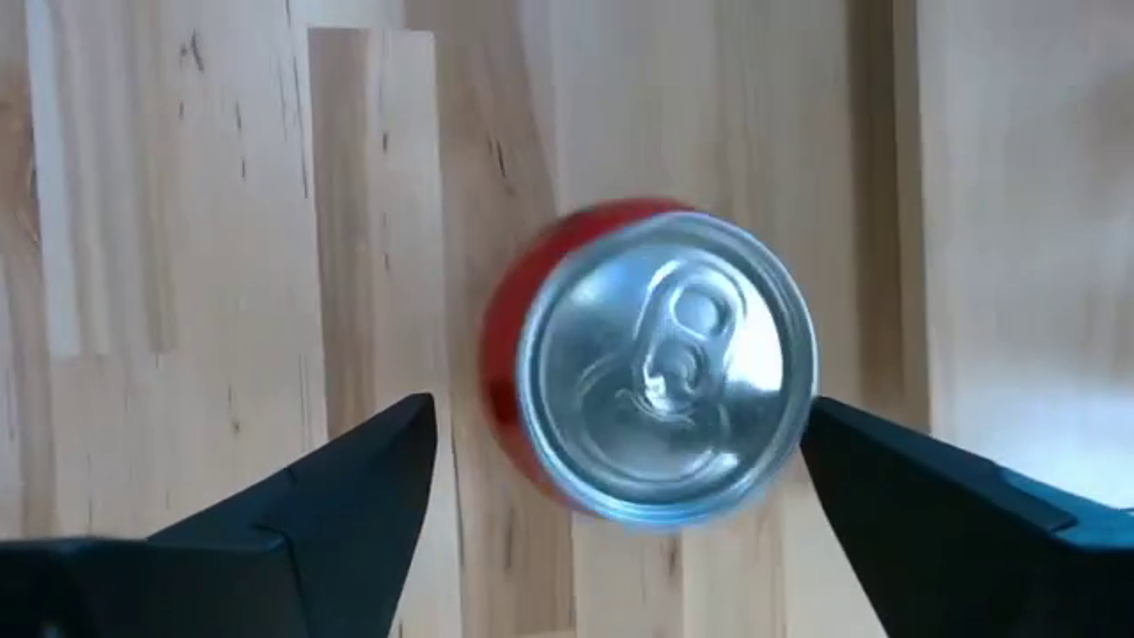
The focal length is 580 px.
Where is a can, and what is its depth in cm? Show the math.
Position in the image: (651, 353)
Edges: (596, 515), (698, 211)
Size in the image = √((698 - 596)² + (515 - 211)²) = 321 px
Physical size ≈ 5.5 cm
Distance from the camera = focal length · physical size / size in the image = 580 · 5.5 / 321 = 9.9 cm
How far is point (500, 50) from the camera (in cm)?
21.4
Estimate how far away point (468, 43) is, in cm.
21.2
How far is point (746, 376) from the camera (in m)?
0.103
